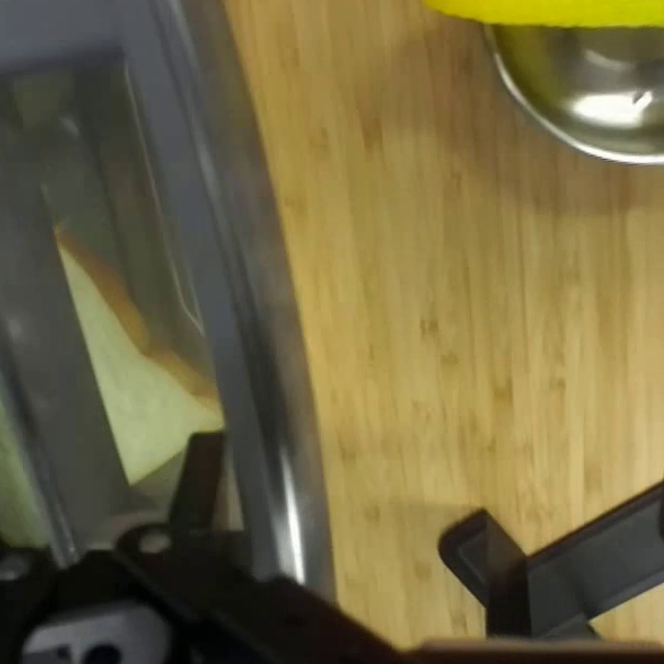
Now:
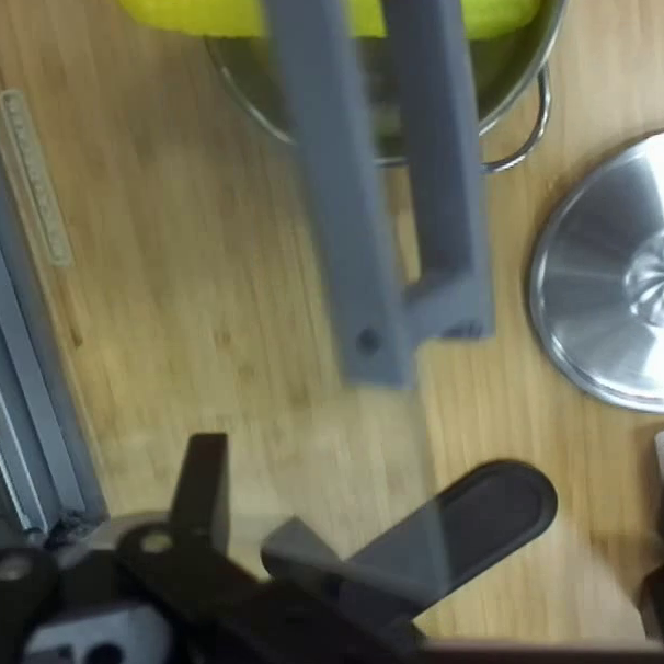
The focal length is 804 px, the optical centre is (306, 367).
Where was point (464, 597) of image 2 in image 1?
[648, 601]
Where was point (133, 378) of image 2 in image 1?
[330, 362]
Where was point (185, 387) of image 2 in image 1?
[383, 374]
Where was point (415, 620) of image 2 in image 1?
[592, 622]
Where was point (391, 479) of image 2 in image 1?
[589, 477]
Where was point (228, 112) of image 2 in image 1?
[463, 99]
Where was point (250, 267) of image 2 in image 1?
[466, 257]
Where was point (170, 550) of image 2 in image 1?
on the gripper
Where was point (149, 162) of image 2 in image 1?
[374, 147]
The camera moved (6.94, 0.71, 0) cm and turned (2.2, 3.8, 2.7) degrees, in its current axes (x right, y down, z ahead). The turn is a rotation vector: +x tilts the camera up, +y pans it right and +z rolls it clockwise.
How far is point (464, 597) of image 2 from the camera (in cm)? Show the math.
In image 1: (648, 601)
Lens distortion: small
Without the rotation = (648, 601) rotated by (-2.2, -3.8, -2.7) degrees = (601, 613)
Disparity in x = 601 − 464 = 137 px
Pixels from centre = 601 − 306 = 295 px
Depth = (focal length × move right − pixels from centre × move ahead) ÷ disparity = (804 × 6.94 − 295 × 0) ÷ 137 = (5579.76 − 0) ÷ 137 = 5579.76 ÷ 137 = 40.7 cm
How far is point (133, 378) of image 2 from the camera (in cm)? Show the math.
In image 1: (330, 362)
Lens distortion: small
Without the rotation = (330, 362) rotated by (-2.2, -3.8, -2.7) degrees = (277, 393)
Disparity in x = 277 − 133 = 144 px
Pixels from centre = 277 − 306 = -29 px
Depth = (focal length × move right − pixels from centre × move ahead) ÷ disparity = (804 × 6.94 − (-29) × 0) ÷ 144 = (5579.76 − 0) ÷ 144 = 5579.76 ÷ 144 = 38.7 cm
